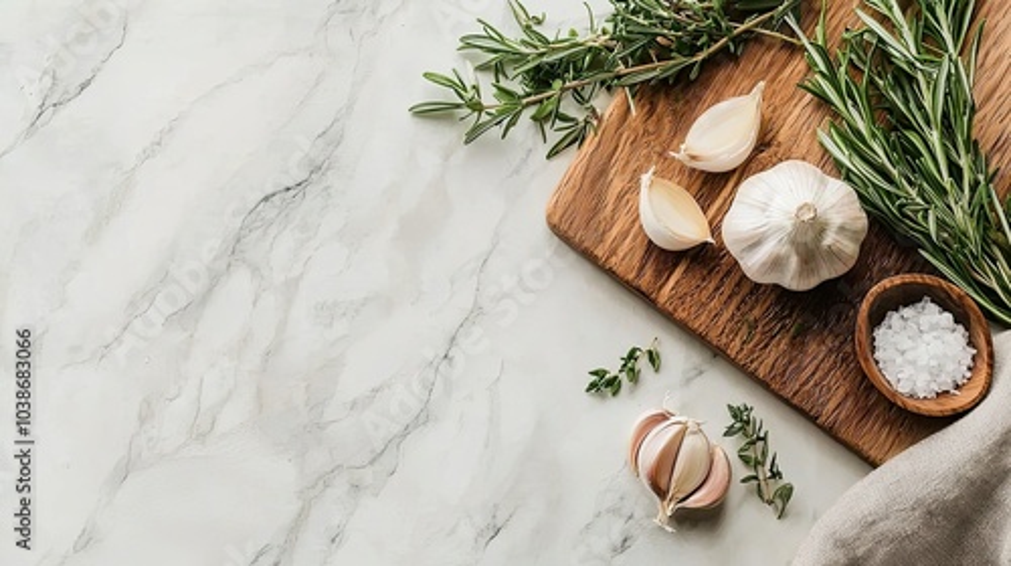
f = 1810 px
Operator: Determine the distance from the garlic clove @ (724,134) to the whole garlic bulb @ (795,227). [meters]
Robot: about 0.051 m
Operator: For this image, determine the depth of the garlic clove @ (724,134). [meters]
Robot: about 0.701 m
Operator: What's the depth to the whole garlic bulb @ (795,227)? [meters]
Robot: about 0.674 m
